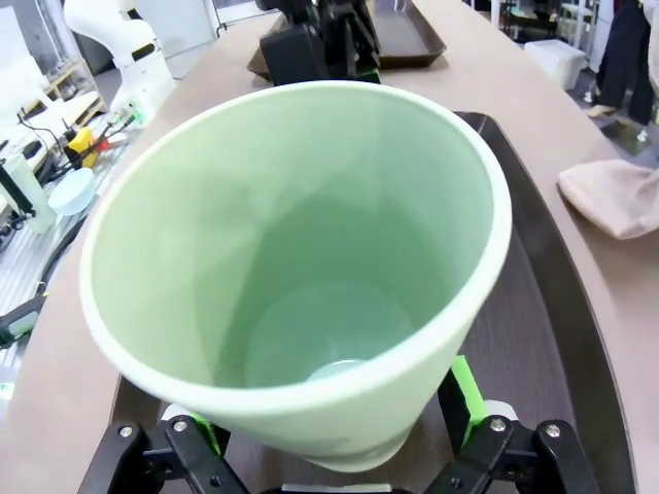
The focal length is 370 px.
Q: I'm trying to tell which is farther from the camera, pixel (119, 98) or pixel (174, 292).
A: pixel (119, 98)
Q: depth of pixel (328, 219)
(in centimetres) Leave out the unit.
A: 14.1
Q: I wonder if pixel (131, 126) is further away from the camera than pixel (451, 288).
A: yes
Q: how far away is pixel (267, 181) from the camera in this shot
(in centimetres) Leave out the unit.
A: 12.7
